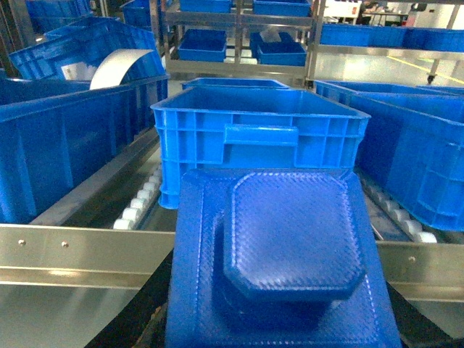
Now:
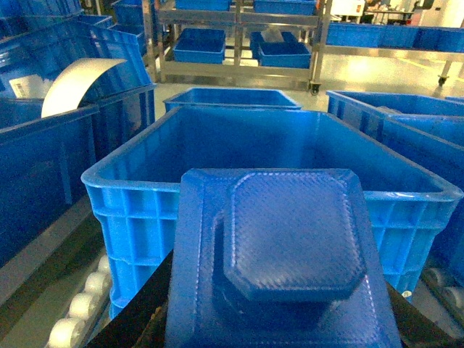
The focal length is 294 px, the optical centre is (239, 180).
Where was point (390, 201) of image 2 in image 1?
[326, 118]
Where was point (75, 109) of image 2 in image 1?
[118, 85]
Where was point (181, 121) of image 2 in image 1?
[195, 97]
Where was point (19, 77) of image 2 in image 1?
[69, 64]
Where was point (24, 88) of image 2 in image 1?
[72, 73]
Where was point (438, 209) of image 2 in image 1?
[355, 125]
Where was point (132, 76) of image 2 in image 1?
[152, 66]
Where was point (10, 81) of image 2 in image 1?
[62, 67]
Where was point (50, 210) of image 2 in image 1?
[103, 156]
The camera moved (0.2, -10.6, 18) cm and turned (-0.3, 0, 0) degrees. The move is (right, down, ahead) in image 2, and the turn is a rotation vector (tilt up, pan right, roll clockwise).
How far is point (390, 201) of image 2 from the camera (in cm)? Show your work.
Same point in image 1: (326, 118)
Lens distortion: small
Corrected for the turn = (326, 118) rotated by (0.3, 0, 0) degrees = (326, 116)
Shift in y = 116 - 201 = -85 px
Pixels from centre = 116 - 180 = -64 px
Depth = (focal length * move down - pixels from centre * move ahead) / shift = (294 * (-10.6) - (-64) * 18) / (-85) = (-3116.4 - (-1152)) / (-85) = -1964.4 / (-85) = 23.1 cm
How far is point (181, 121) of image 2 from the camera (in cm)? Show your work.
Same point in image 1: (195, 97)
Lens distortion: small
Corrected for the turn = (195, 97) rotated by (0.3, 0, 0) degrees = (195, 95)
Shift in y = 95 - 121 = -26 px
Pixels from centre = 95 - 180 = -85 px
Depth = (focal length * move down - pixels from centre * move ahead) / shift = (294 * (-10.6) - (-85) * 18) / (-26) = (-3116.4 - (-1530)) / (-26) = -1586.4 / (-26) = 61.0 cm
